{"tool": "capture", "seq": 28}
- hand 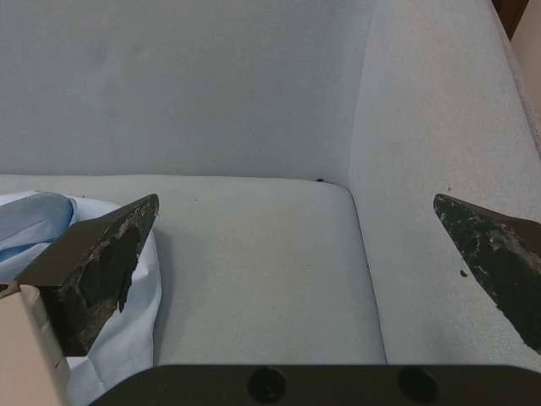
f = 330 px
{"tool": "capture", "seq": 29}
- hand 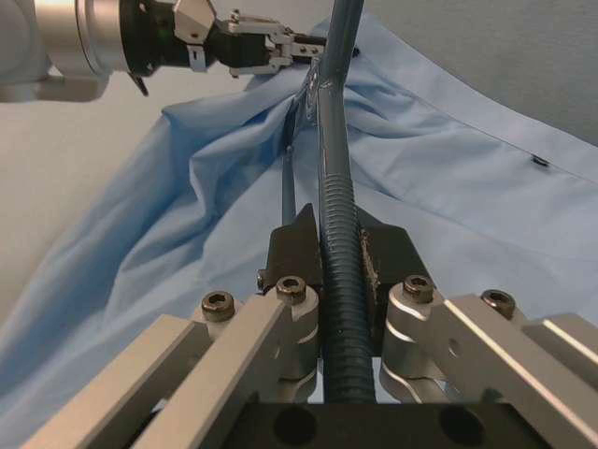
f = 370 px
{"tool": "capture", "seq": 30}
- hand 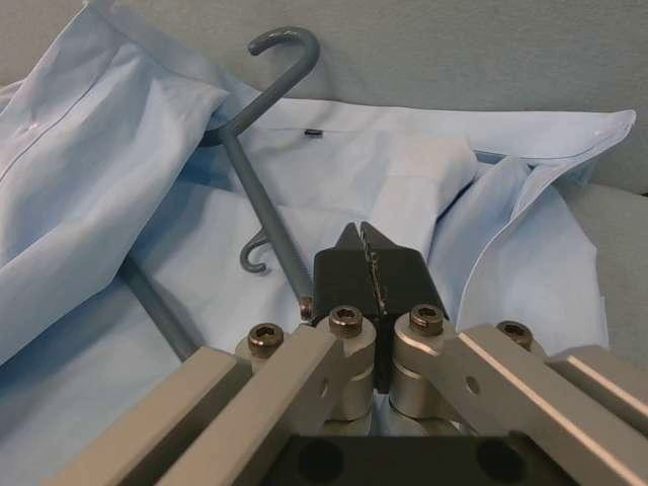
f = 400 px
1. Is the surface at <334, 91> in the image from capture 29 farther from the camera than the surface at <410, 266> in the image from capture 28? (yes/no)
No.
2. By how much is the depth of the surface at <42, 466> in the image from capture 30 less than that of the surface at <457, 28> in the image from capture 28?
9.1 cm.
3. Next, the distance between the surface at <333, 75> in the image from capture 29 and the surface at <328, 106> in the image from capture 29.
2.4 cm.
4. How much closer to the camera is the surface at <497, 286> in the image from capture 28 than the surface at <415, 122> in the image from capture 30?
19.5 cm.
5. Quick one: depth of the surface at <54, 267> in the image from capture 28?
7.1 cm.
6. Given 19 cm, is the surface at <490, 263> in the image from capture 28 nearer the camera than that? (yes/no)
Yes.
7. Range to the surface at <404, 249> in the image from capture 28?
32.4 cm.
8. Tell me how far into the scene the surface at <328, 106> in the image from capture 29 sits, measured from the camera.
22.6 cm.
